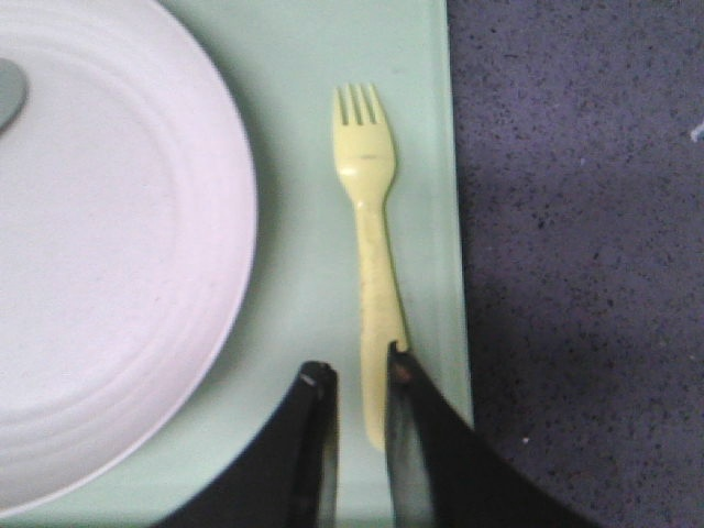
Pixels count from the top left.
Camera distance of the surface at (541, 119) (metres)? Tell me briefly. The z-distance from the camera to the surface at (541, 119) is 0.249 metres.
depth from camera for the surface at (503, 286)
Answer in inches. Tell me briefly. The surface at (503, 286) appears at a camera distance of 9.2 inches.
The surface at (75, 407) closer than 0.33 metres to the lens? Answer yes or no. Yes.
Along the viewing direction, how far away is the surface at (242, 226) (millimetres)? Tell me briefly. From the viewpoint of this photo, the surface at (242, 226) is 210 millimetres away.
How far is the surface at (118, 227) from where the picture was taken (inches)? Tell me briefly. In this image, the depth of the surface at (118, 227) is roughly 9.1 inches.
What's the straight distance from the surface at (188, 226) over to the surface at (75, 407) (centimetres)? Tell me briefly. From the surface at (188, 226) to the surface at (75, 407) it is 8.5 centimetres.
